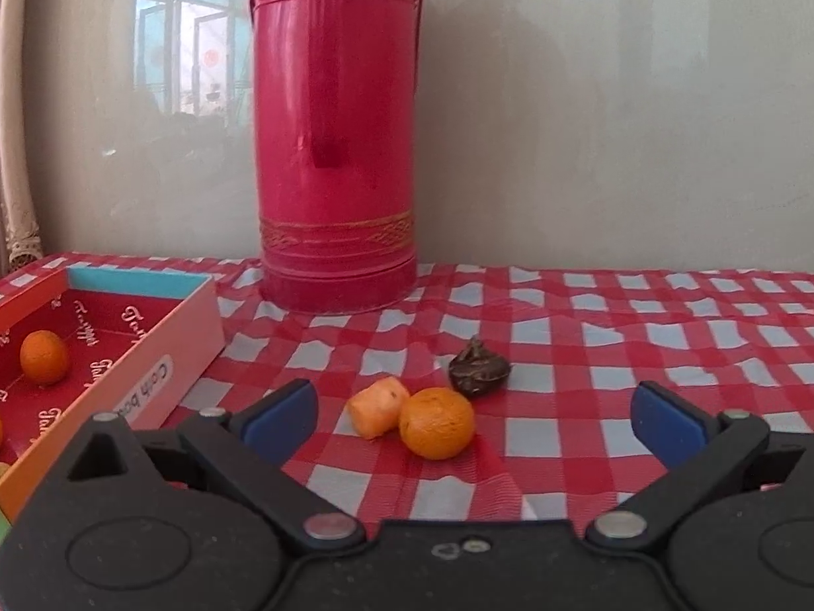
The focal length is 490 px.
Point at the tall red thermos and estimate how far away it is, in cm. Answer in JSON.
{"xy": [333, 116], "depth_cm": 34.0}
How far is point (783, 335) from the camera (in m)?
0.37
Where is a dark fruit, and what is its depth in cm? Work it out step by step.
Pixel: (480, 368)
Edges: (458, 353), (496, 389)
Apparent size = √((496 - 458)² + (389 - 353)²) = 52 px
Actual size ≈ 3.3 cm
Distance from the camera = focal length × actual size / apparent size = 490 × 3.3 / 52 = 31.1 cm
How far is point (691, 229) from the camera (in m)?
0.52
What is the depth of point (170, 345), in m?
0.25
